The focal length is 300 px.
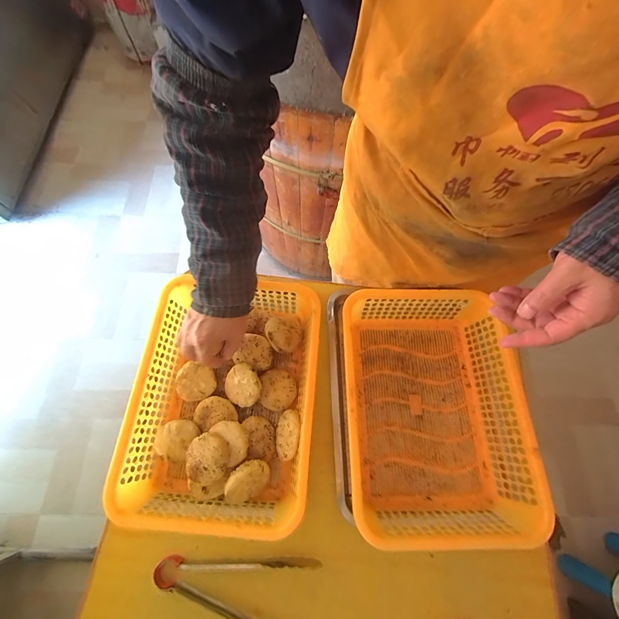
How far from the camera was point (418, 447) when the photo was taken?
0.491m

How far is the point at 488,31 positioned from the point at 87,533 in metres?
1.518

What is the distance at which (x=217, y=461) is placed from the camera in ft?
1.372

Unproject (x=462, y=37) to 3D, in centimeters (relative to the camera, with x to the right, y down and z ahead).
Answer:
(8.5, -15.1, 16.5)

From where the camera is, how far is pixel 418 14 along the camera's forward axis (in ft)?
0.528

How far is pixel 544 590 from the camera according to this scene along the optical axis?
0.435 meters

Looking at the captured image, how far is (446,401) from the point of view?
1.694ft

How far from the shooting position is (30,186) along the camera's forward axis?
1.412m

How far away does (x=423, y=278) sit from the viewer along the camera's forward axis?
54.3 centimetres

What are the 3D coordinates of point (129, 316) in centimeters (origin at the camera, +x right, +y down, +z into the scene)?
(-73.9, 2.8, 122.9)

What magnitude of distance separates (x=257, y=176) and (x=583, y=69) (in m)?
0.298

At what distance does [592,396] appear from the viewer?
1.382 meters

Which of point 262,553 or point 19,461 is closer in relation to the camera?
point 262,553

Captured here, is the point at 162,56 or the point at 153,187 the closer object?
the point at 162,56

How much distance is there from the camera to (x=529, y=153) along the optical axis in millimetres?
236

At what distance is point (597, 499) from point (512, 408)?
120.5cm

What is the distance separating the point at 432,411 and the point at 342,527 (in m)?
0.232

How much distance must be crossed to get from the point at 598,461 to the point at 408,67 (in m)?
1.716

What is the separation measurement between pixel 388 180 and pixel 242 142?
20.3cm

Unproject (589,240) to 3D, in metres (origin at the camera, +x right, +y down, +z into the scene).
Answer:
(0.238, -0.059, 0.254)

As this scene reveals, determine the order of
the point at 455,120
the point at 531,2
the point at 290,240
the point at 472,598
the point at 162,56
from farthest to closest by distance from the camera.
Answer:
1. the point at 290,240
2. the point at 472,598
3. the point at 162,56
4. the point at 455,120
5. the point at 531,2

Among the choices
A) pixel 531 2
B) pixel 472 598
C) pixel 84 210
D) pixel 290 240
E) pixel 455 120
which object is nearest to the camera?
pixel 531 2

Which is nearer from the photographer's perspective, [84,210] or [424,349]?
[424,349]
